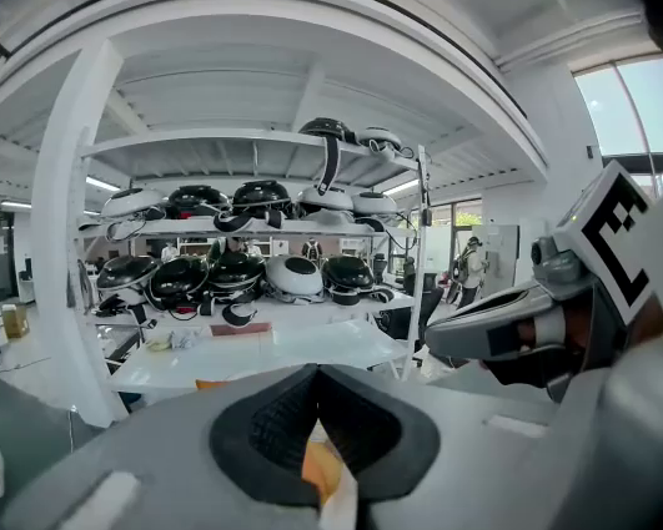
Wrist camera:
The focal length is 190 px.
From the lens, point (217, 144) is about 0.73 metres away.
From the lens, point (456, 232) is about 4.31 metres away.
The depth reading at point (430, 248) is 4.73 metres.
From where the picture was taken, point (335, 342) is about 1.30 metres away.
